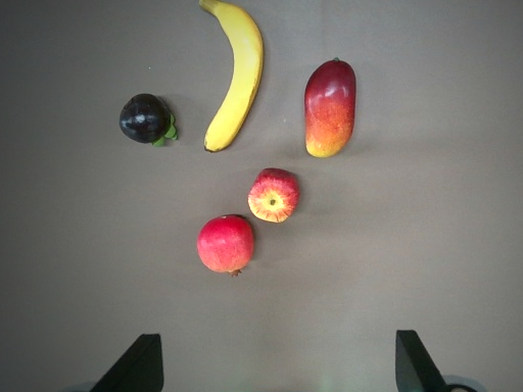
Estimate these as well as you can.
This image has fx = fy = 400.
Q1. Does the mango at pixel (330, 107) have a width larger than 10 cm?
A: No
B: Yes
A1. A

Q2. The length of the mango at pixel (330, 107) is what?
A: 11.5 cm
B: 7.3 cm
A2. A

